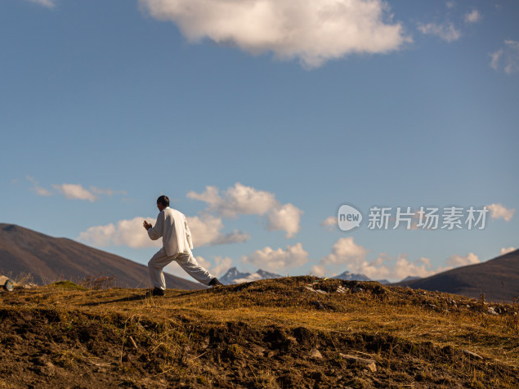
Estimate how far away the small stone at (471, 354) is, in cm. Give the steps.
Edge pixels: (462, 350), (483, 358)
Real size ≈ 29.2 cm
Size in pixels = √((483 - 462)² + (358 - 350)²) = 22 px
Focal length ≈ 580 px
Distance = focal length × real size / size in pixels = 580 × 29.2 / 22 = 769.8 cm
